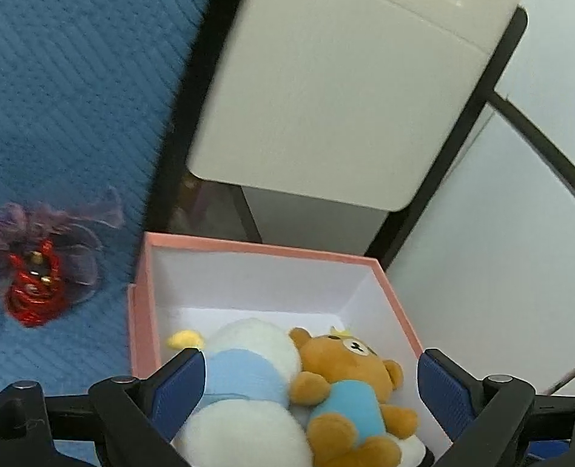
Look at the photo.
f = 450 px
the point at 299,303 compared to the point at 161,141, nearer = point at 161,141
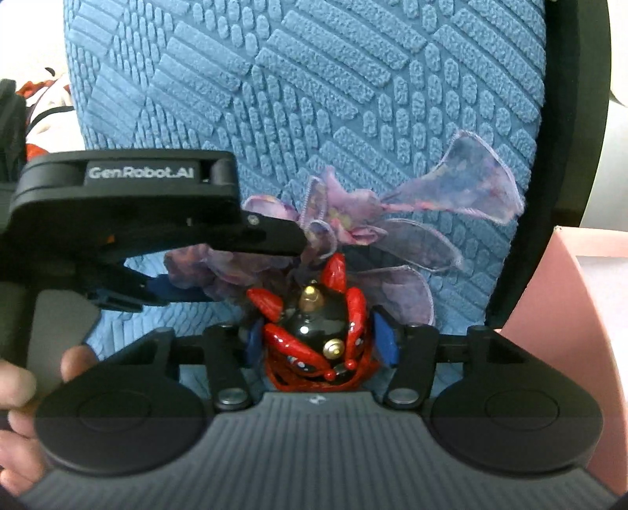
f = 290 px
the point at 553,309 compared to the point at 433,132, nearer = point at 553,309
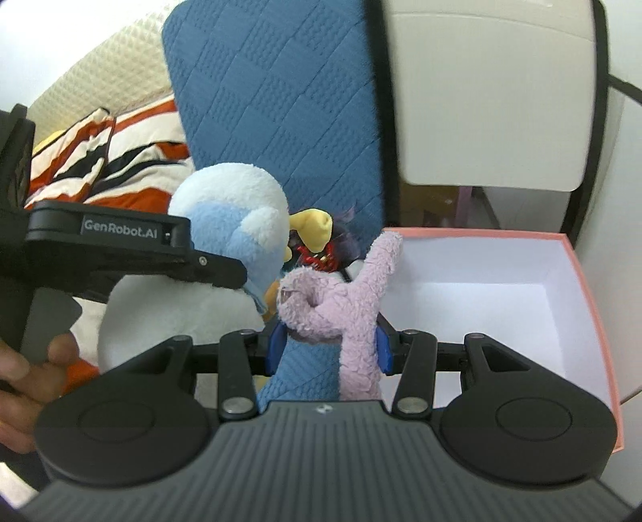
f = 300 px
the point at 248,58 compared to the point at 106,158, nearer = point at 248,58
